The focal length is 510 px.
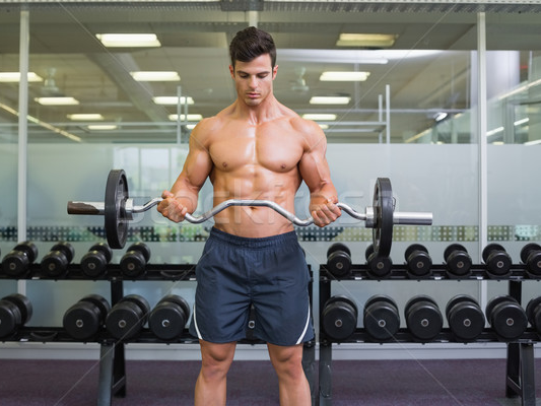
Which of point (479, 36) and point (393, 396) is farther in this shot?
point (479, 36)

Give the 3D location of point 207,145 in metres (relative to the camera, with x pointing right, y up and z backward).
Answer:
(-0.22, 0.20, -1.76)

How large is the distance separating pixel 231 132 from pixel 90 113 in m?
2.17

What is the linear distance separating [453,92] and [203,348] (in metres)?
2.77

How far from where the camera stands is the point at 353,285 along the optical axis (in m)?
3.61

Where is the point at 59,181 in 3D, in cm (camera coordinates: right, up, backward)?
(-147, 15, -353)

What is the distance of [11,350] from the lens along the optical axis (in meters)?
3.42

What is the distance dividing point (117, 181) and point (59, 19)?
8.09ft

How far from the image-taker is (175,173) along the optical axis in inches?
140

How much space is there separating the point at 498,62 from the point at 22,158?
3.38m

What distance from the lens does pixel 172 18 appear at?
3583mm

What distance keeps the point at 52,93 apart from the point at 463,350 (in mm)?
3344

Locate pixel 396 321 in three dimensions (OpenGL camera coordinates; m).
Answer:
(0.62, -0.59, -2.56)

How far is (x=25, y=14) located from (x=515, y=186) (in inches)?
141

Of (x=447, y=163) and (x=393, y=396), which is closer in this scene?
(x=393, y=396)

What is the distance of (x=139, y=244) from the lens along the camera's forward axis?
3.15 meters

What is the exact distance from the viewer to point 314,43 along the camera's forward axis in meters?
3.67

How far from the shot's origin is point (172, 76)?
362 centimetres

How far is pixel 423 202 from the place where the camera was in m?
3.59

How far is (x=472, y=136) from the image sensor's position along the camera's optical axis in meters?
3.62
